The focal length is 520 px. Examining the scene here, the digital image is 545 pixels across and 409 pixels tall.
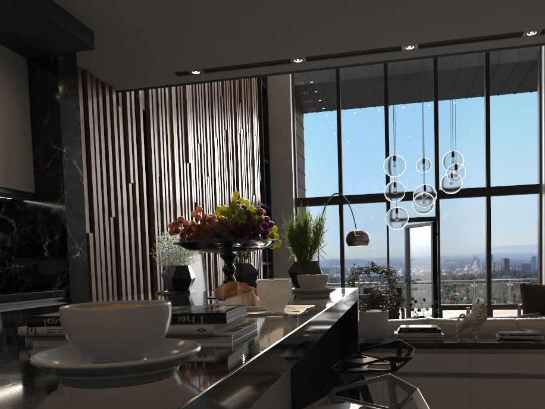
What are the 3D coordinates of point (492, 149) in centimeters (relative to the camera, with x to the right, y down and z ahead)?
(384, -95, 934)

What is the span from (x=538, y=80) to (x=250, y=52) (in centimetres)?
742

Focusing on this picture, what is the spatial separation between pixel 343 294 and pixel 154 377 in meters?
1.32

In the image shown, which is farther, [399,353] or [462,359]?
[462,359]

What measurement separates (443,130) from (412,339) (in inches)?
266

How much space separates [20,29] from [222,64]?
4.22 feet

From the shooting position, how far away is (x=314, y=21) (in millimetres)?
3218

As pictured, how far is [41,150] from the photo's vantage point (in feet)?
10.8

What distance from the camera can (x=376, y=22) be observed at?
3.25 meters

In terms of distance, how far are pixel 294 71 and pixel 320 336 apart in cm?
315

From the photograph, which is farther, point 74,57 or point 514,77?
point 514,77

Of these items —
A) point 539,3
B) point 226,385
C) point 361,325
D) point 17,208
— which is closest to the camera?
point 226,385

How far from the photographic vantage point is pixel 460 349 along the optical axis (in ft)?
11.1

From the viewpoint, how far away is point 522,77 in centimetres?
938

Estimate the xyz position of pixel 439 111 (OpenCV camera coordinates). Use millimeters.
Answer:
(2964, -1625, 9627)

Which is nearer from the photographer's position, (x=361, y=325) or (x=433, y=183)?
(x=361, y=325)

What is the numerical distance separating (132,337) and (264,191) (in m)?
8.99

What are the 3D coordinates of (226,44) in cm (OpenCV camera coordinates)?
(-29, -98, 349)

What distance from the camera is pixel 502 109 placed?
9390 millimetres

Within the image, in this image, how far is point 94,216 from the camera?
371 centimetres

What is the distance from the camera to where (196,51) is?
3.58m

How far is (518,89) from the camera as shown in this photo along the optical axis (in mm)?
9368

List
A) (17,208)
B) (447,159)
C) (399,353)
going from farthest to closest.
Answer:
(447,159), (17,208), (399,353)
